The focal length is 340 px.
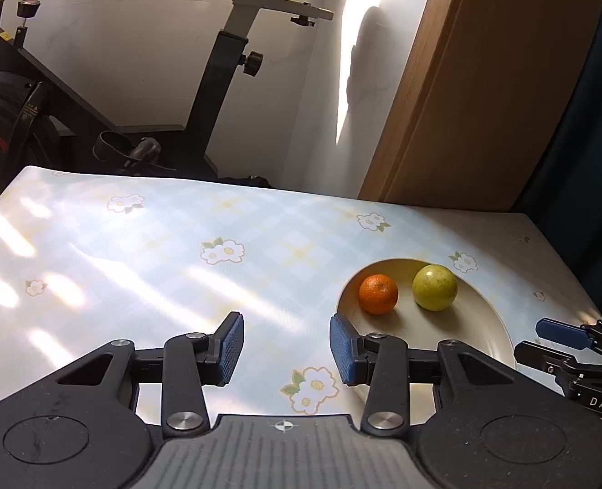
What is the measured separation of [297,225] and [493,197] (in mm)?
399

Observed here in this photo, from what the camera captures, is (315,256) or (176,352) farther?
(315,256)

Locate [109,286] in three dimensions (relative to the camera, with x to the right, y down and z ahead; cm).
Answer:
(-17.3, 3.9, 27.4)

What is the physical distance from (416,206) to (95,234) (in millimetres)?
446

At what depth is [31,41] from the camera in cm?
62.1

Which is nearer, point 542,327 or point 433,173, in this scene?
point 542,327

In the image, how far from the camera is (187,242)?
338 mm

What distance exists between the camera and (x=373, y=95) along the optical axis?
542 millimetres

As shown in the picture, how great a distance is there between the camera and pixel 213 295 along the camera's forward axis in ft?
0.983

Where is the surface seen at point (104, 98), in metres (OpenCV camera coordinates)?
(-0.575, -0.432, 0.820)

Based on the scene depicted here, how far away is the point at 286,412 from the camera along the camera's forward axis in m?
0.236

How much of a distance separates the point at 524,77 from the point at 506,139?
0.113 m

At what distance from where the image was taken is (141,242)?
0.323 m

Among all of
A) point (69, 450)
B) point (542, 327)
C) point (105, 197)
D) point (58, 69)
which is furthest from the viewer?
point (58, 69)

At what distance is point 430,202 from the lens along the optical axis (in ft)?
1.741

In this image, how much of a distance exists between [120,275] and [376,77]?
500 mm

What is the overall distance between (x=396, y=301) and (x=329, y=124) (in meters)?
0.543

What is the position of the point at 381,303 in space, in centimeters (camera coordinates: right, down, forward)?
(7.4, 5.3, 30.3)

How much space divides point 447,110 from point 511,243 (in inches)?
9.64

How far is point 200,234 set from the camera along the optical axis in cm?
35.1

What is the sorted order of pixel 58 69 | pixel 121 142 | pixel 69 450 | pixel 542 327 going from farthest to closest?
pixel 58 69 > pixel 121 142 > pixel 542 327 > pixel 69 450

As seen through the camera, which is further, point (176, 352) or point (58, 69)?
point (58, 69)

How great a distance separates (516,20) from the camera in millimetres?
321
